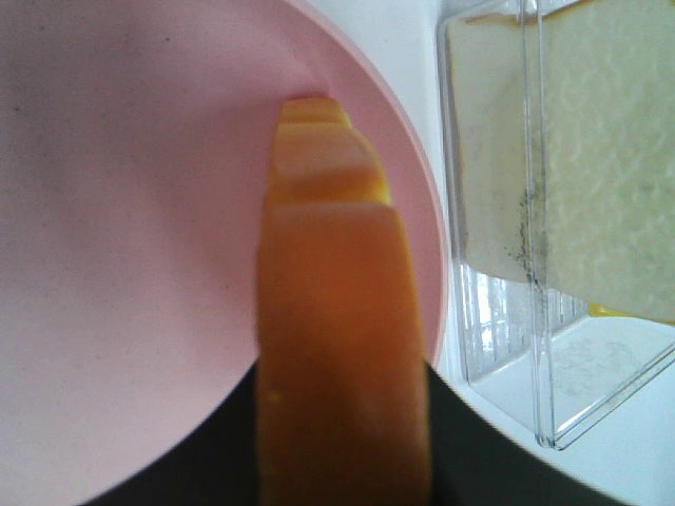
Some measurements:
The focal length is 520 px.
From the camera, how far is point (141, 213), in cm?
approximately 15.3 centimeters
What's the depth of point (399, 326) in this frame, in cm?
approximately 6.1 centimeters
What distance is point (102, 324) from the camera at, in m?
approximately 0.152 meters
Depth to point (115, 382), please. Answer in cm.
approximately 15.6 centimeters
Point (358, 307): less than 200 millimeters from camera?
yep
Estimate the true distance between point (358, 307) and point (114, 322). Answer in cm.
approximately 11.6 centimeters
